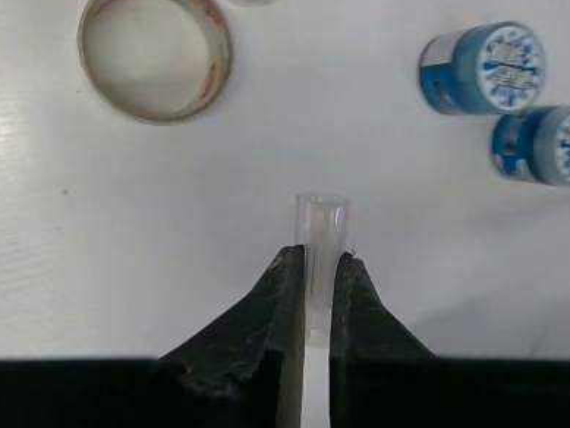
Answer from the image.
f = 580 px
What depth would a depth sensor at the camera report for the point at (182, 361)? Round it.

The camera is separated from the point at (182, 361) by 8 cm.

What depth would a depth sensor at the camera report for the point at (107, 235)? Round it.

The photo places the point at (107, 235) at a depth of 37 cm.

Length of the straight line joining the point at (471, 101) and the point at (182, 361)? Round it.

Measured point to point, the point at (471, 101) and the point at (182, 361) are 36 cm apart.

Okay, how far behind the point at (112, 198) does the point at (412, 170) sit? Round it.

The depth of the point at (412, 170) exceeds that of the point at (112, 198) by 8 cm.

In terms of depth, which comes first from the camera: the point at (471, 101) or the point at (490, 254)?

Of the point at (471, 101) and the point at (490, 254), the one in front from the camera's view is the point at (471, 101).

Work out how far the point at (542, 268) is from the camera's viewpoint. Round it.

From the viewpoint of this photo, the point at (542, 268) is 51 cm away.

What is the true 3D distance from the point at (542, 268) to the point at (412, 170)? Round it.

Going straight from the point at (542, 268) to the point at (412, 170) covers 18 cm.

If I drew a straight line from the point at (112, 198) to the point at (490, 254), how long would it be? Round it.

The distance separating the point at (112, 198) and the point at (490, 254) is roughly 31 cm.

